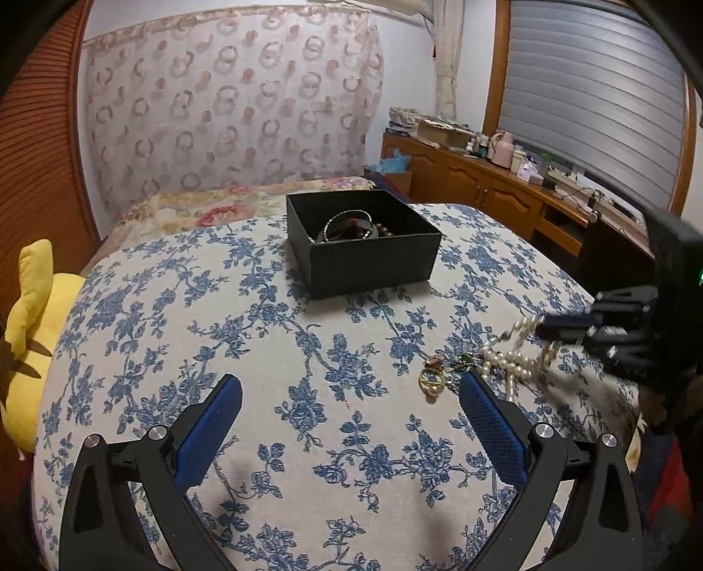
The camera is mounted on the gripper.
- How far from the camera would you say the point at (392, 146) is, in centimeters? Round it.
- approximately 198 centimeters
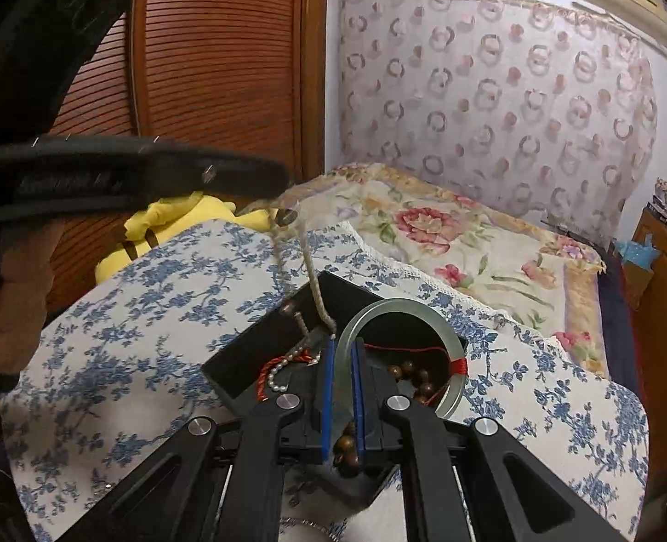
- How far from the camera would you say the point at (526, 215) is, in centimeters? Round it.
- approximately 160 centimeters
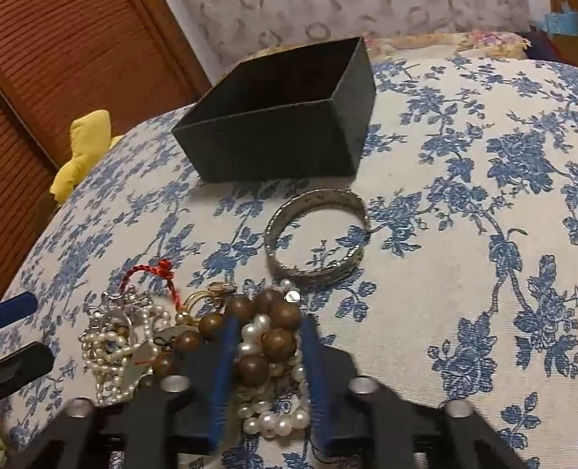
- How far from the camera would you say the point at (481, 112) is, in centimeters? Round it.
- approximately 20 centimeters
